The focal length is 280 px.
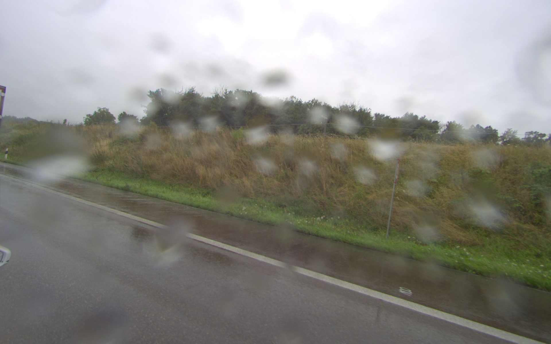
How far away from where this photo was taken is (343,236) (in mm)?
8481

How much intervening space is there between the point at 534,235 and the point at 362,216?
5.36m

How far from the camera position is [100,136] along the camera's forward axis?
29.5 metres

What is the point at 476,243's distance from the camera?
9.42 meters

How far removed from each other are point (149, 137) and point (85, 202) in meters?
18.8

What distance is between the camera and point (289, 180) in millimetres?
14999

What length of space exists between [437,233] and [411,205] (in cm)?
148

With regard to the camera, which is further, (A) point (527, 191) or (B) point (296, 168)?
(B) point (296, 168)

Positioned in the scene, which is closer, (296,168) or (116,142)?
(296,168)

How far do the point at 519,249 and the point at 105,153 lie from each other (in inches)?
1100

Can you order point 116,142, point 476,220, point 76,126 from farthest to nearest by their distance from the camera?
point 76,126 → point 116,142 → point 476,220

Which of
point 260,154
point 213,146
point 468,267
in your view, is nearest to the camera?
point 468,267

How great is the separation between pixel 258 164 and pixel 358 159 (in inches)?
226

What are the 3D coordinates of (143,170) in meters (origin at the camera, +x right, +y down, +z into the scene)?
(-9.29, -0.61, 19.70)

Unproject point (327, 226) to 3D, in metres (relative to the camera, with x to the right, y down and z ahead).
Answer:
(1.67, 1.52, 9.44)

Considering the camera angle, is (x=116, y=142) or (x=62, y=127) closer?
(x=116, y=142)

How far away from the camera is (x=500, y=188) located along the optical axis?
11096mm

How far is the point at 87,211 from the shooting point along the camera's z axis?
24.5 ft

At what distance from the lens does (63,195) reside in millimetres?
9834

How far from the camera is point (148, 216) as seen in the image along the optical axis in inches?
318

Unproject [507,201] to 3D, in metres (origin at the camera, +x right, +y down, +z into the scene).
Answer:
(8.42, 0.77, 10.32)

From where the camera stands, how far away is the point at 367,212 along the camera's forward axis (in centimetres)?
1134

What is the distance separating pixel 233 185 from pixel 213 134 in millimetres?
8615
